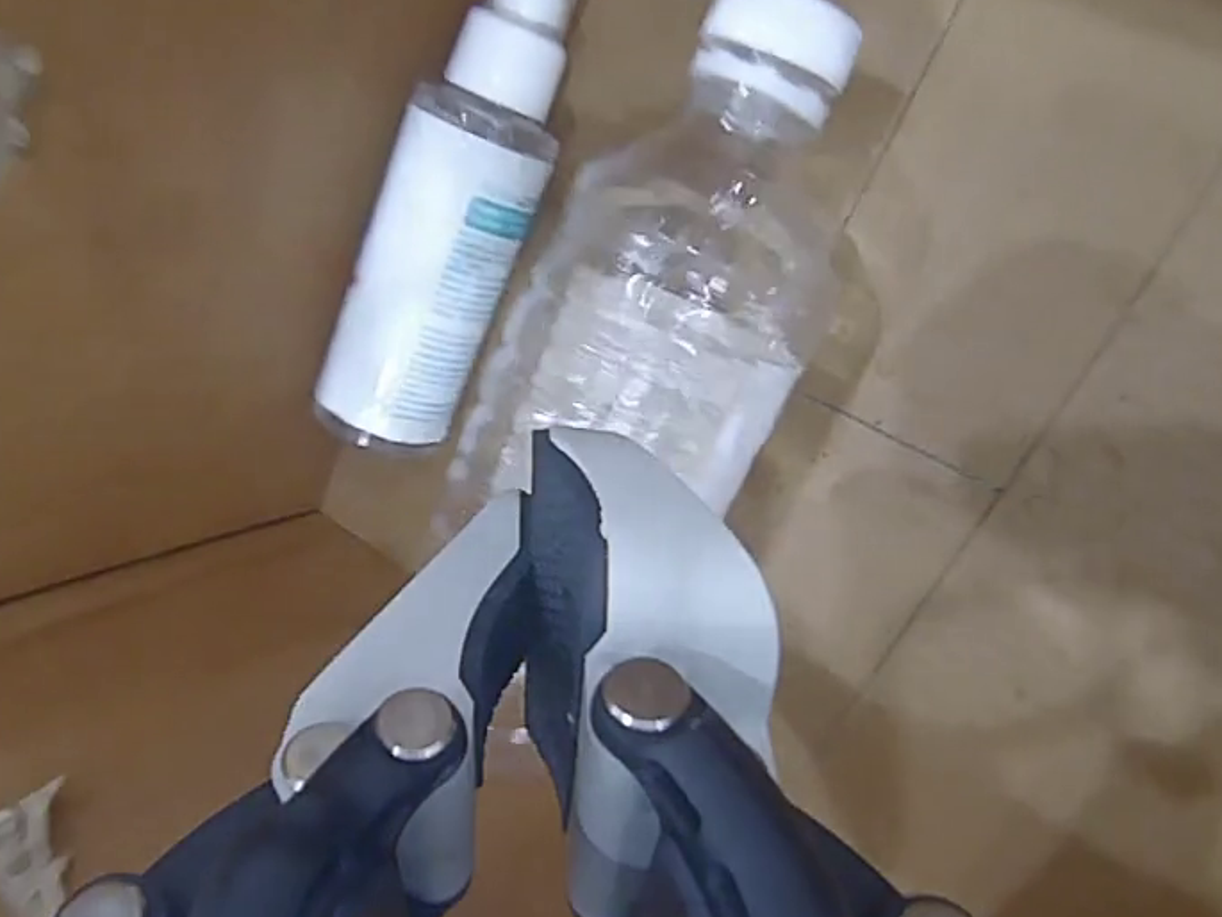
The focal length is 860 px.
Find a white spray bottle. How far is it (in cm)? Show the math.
Position in the image: (455, 213)
Endpoints: (391, 153), (542, 204)
Apparent size = √((542 - 391)² + (204 - 153)²) = 159 px
True size ≈ 3.9 cm
Depth = focal length · true size / apparent size = 860 · 3.9 / 159 = 21.1 cm
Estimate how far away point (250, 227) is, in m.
0.20
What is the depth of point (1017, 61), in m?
0.17
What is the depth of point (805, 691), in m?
0.22
